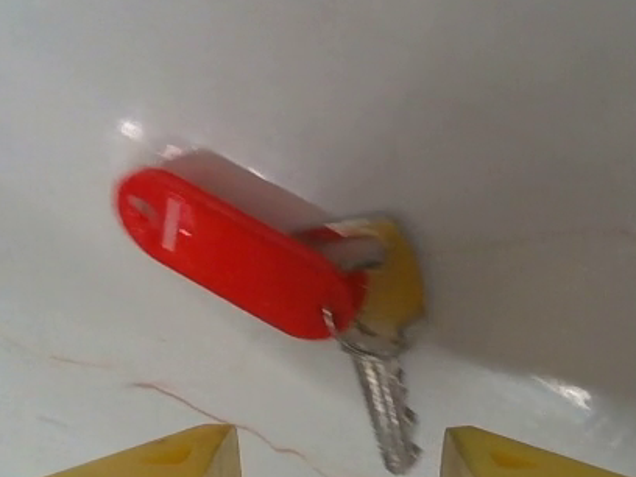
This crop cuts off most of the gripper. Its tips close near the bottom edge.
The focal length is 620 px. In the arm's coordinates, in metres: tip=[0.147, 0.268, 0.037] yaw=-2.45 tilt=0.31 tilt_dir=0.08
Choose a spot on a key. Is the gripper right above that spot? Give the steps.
Key: at (382, 392)
Where the gripper would land: (371, 378)
Gap right in the picture ≈ 0.002 m
Gap up in the picture ≈ -0.003 m
Picture right, in the arm's axes = (cos(yaw), sin(yaw)) = (cos(-2.45), sin(-2.45)) = (-0.770, -0.638)
Picture up, in the arm's axes = (-sin(yaw), cos(yaw)) = (0.638, -0.770)
Move = gap right · picture right + gap up · picture up = 0.002 · (-0.770, -0.638) + (-0.003) · (0.638, -0.770) = (-0.003, 0.001) m
Goal = tip + move = (0.147, 0.268) + (-0.003, 0.001) = (0.144, 0.269) m
Distance to move = √((-0.003)² + 0.001²) = 0.003 m
Lined up (within 0.02 m)? 0.003 < 0.02, so yes
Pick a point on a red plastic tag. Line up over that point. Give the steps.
Red plastic tag: at (234, 251)
Where the gripper would land: (371, 378)
Gap right in the picture ≈ -0.024 m
Gap up in the picture ≈ 0.026 m
Picture right, in the arm's axes = (cos(yaw), sin(yaw)) = (cos(-2.45), sin(-2.45)) = (-0.770, -0.638)
Picture up, in the arm's axes = (-sin(yaw), cos(yaw)) = (0.638, -0.770)
Move = gap right · picture right + gap up · picture up = -0.024 · (-0.770, -0.638) + 0.026 · (0.638, -0.770) = (0.035, -0.005) m
Goal = tip + move = (0.147, 0.268) + (0.035, -0.005) = (0.182, 0.263) m
Distance to move = √(0.035² + (-0.005)²) = 0.035 m
Lined up already (within 0.02 m)? 0.035 ≥ 0.02, so no
